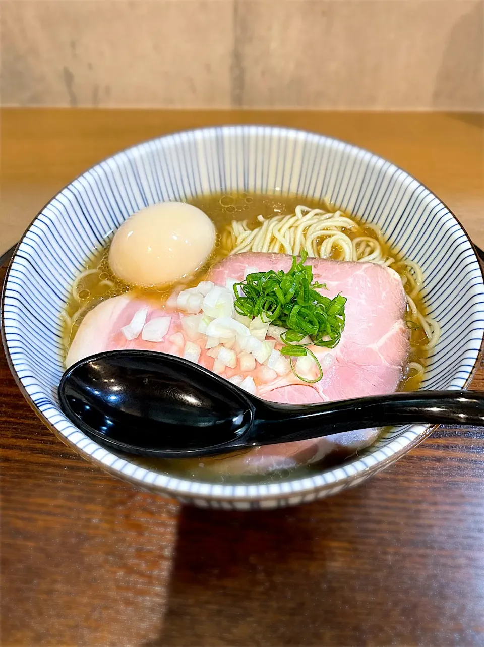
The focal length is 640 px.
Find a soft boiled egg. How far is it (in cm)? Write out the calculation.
Location: (162, 244)
Edge pixels: (110, 265), (212, 222)
Apparent size = √((212 - 110)² + (265 - 222)²) = 111 px
Real size ≈ 5.4 cm
Distance from the camera = focal length × real size / apparent size = 640 × 5.4 / 111 = 31.1 cm
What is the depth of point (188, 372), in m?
0.25
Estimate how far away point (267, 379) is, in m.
0.26
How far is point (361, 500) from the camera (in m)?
0.25
